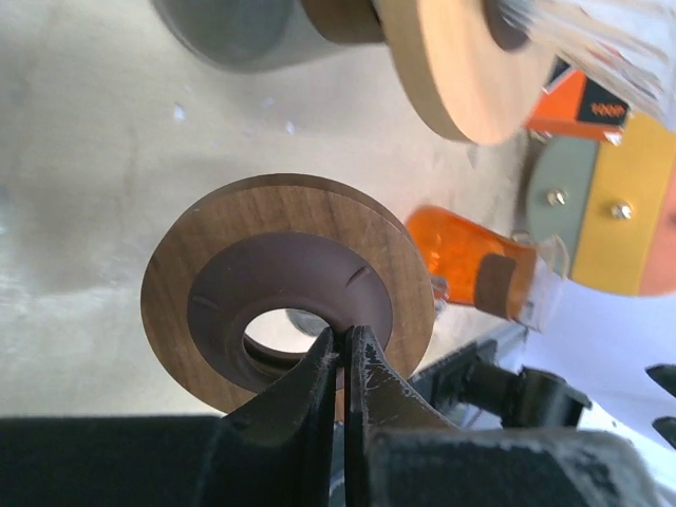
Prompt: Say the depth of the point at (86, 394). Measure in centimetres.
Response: 21.8

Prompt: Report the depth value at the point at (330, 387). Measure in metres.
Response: 0.097

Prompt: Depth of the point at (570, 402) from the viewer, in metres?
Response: 0.515

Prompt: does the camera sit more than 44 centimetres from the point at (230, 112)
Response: nope

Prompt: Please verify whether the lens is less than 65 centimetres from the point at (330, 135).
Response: yep

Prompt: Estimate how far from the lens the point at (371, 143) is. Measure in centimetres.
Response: 33.5

